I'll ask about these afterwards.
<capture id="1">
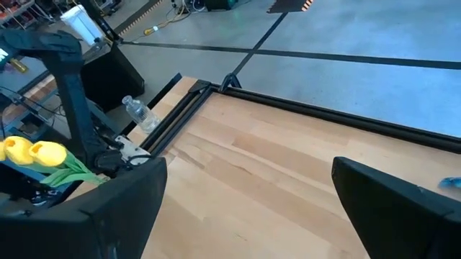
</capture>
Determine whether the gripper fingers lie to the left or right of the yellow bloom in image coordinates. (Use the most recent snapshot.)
right
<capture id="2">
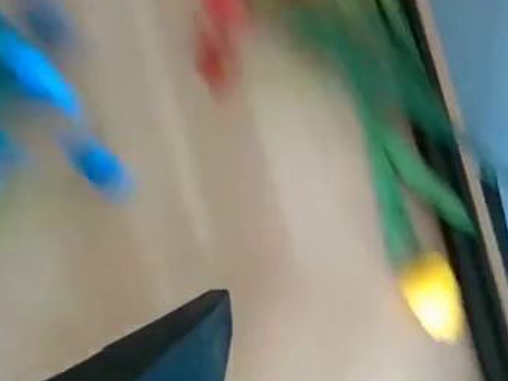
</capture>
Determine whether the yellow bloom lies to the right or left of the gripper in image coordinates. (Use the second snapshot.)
right
